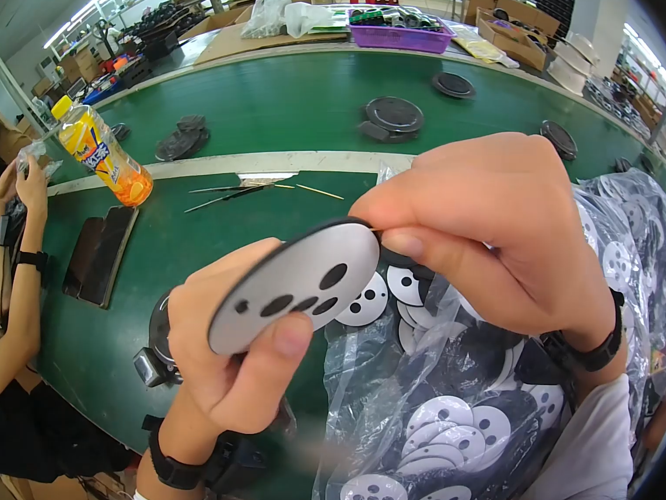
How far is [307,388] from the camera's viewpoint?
0.752 feet

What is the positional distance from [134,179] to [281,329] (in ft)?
1.241

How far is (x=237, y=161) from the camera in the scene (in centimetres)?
36.0

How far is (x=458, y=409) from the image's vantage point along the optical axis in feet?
0.626

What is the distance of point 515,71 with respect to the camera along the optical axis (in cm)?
48.5

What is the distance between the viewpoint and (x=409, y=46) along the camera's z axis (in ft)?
1.648

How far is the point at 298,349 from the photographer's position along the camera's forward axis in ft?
0.280

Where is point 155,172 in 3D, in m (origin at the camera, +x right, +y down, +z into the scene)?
(-0.291, -0.129, 0.363)

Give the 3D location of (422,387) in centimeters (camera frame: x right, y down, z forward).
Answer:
(8.1, 12.1, 20.6)

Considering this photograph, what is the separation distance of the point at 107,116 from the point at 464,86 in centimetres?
120.8

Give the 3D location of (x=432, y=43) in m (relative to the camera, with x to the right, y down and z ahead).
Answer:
(0.261, -0.501, 0.484)

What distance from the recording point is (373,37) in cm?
49.1

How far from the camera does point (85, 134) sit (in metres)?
0.200

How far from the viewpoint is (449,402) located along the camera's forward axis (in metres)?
0.196
